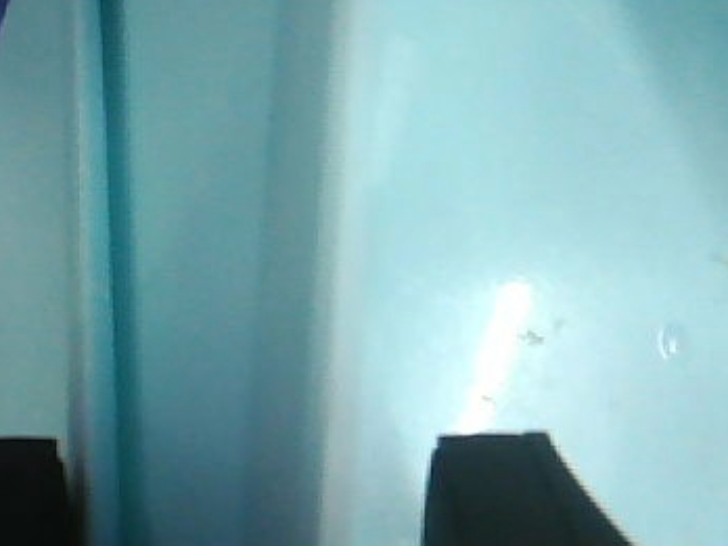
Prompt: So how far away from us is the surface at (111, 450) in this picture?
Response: 11.4 centimetres

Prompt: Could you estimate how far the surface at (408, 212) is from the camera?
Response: 21.9 centimetres

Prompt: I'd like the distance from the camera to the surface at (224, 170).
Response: 9.8 centimetres

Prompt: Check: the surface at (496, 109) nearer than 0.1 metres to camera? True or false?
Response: False

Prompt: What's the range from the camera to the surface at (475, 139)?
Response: 22.5 centimetres

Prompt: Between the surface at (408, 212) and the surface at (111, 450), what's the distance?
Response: 11.6 centimetres

